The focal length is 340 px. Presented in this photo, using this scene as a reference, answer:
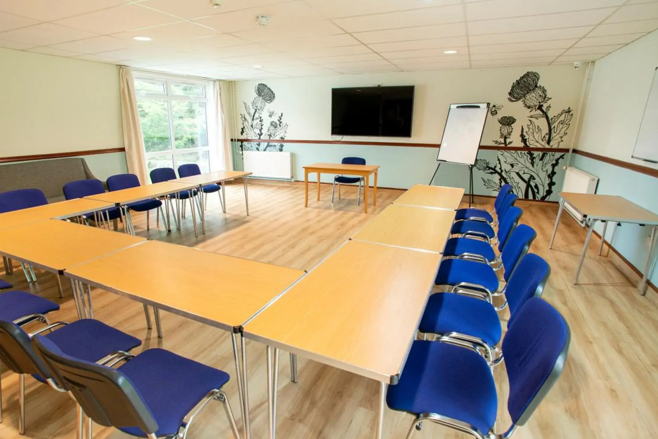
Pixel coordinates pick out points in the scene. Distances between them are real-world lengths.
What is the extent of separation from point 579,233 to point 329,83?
5.32 metres

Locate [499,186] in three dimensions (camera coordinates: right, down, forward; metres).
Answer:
(3.23, -0.62, 6.80)

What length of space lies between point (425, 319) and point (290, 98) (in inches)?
276

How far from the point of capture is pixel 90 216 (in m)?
3.89

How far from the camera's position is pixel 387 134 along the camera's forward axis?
7210 mm

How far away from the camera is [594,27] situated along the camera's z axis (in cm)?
367

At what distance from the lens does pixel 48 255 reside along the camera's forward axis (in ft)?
6.44

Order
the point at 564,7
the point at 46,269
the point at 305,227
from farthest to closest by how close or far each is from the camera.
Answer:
1. the point at 305,227
2. the point at 564,7
3. the point at 46,269

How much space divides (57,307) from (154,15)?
2662mm

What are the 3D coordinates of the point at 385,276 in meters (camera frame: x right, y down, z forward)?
(0.29, 0.30, 1.81)

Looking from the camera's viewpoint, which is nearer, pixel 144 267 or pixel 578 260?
pixel 144 267

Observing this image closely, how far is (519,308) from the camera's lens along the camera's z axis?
1667 millimetres

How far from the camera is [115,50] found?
175 inches

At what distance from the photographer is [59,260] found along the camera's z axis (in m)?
1.90

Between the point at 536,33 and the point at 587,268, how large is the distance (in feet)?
8.38

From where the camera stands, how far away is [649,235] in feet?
11.0

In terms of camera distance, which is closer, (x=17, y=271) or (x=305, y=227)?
(x=17, y=271)

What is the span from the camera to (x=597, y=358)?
2.30 m

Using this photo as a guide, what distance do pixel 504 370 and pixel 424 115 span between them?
569 centimetres

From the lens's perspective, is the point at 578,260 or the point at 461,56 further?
the point at 461,56

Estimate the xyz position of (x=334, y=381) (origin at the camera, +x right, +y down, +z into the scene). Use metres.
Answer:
(0.03, 0.97, 2.02)

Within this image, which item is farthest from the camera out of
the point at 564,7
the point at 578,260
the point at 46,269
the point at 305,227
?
the point at 305,227

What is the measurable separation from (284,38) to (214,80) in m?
4.37
